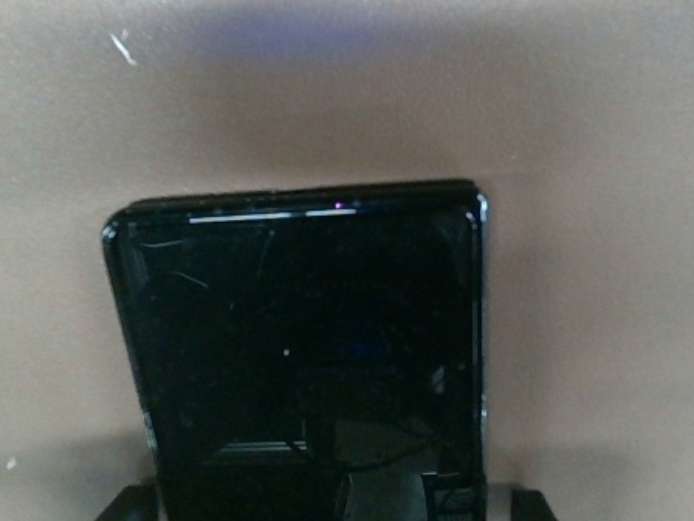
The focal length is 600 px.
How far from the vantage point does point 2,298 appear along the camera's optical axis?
0.128 metres

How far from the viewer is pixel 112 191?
119 millimetres

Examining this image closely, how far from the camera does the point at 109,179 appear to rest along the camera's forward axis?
0.118 m

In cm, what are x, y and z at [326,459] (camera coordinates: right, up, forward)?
(-0.4, -4.2, 12.5)

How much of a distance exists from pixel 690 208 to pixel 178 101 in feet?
0.328

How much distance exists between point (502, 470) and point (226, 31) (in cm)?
11.1

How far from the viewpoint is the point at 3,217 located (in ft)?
0.398

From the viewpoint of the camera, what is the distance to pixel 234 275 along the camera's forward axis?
0.112m

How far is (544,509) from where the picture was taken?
13.0 centimetres

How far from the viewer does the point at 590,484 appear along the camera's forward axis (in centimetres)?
13.9

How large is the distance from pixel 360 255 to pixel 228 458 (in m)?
0.053

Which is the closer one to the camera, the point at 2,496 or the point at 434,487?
the point at 434,487

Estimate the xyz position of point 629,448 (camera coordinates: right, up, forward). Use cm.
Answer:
(6.6, -4.4, 13.5)

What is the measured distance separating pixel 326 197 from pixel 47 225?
0.187 ft

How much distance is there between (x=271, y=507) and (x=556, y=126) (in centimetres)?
9.8

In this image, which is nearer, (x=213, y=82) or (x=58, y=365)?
(x=213, y=82)

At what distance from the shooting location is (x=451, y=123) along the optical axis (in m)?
0.111

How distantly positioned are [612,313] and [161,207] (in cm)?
9.3

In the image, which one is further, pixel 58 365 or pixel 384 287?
pixel 58 365

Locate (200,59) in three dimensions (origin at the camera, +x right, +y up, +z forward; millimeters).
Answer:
(-26, 36, 109)

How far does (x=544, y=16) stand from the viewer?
104mm
